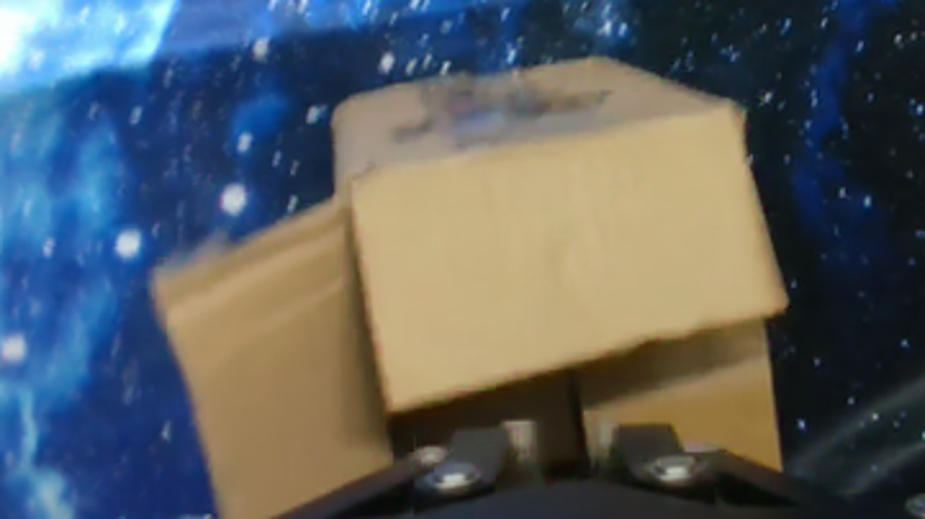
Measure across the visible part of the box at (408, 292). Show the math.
Actual span: about 15.5 cm
Endpoints: (160, 319), (773, 253)
Span in the image = sqrt((773 - 160)^2 + (319 - 253)^2) = 617 px
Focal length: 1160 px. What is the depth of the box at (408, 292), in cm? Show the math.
Distance = focal length * actual span / span in the image = 1160 * 15.5 / 617 = 29.1 cm
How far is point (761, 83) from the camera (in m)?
0.47
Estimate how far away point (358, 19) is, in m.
0.42
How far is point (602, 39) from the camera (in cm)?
44.9
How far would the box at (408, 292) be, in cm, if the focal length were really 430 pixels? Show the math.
Distance = focal length * actual span / span in the image = 430 * 15.5 / 617 = 10.8 cm
